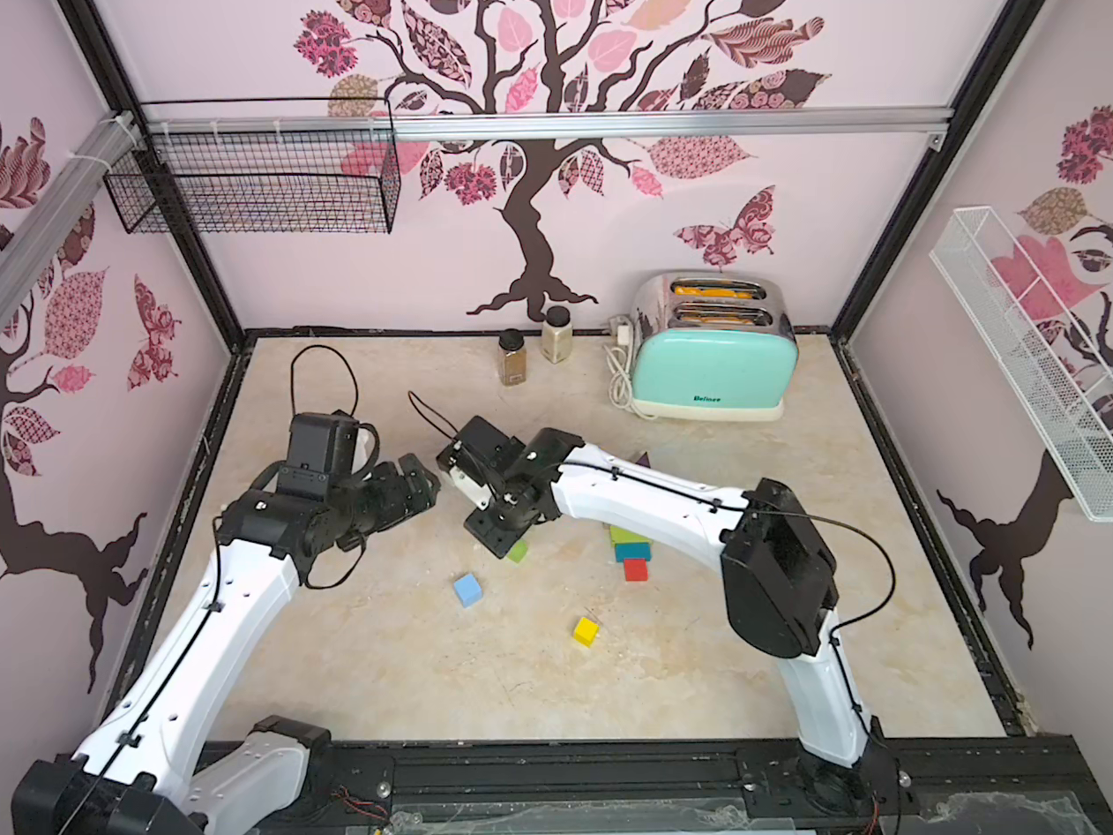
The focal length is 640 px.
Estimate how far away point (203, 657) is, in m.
0.451
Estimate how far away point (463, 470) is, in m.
0.728
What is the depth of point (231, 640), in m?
0.466
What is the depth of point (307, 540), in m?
0.545
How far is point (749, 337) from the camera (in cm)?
100.0
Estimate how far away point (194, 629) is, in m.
0.465
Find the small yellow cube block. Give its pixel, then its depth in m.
(587, 631), 0.857 m
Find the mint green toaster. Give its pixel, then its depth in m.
(721, 345), 1.002 m
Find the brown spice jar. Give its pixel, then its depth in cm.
(514, 367), 112.7 cm
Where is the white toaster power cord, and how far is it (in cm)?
(621, 364), 107.8 cm
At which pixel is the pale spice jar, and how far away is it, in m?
(557, 329), 1.134 m
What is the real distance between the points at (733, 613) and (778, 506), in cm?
10.1
